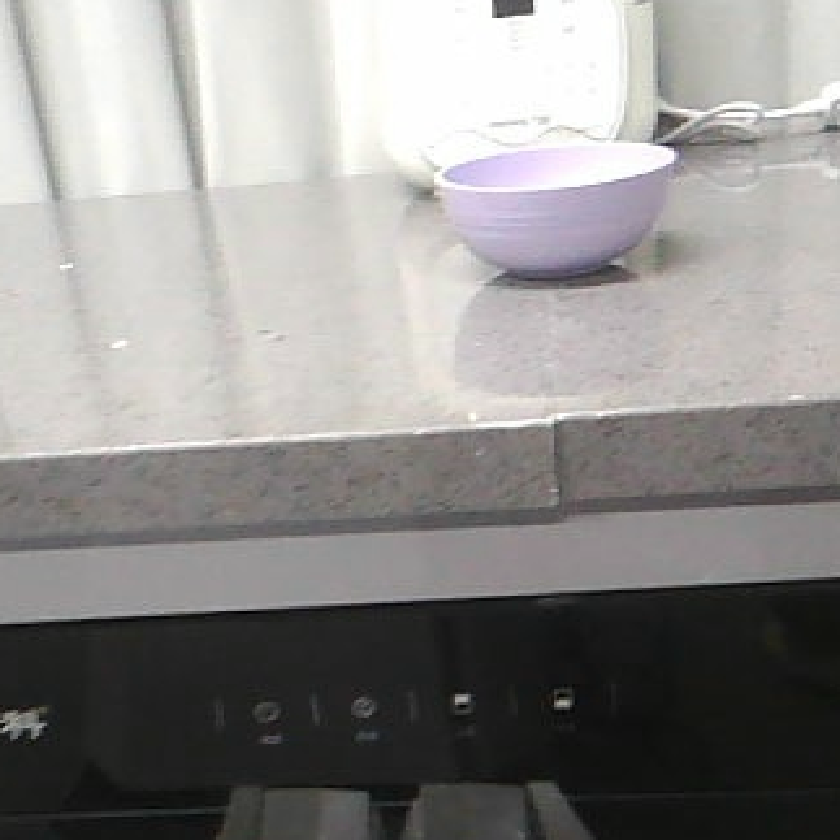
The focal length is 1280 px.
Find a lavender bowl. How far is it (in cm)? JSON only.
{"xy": [539, 209], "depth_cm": 68.1}
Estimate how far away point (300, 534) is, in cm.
57.1
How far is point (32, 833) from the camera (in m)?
0.667
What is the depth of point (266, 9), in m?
1.087
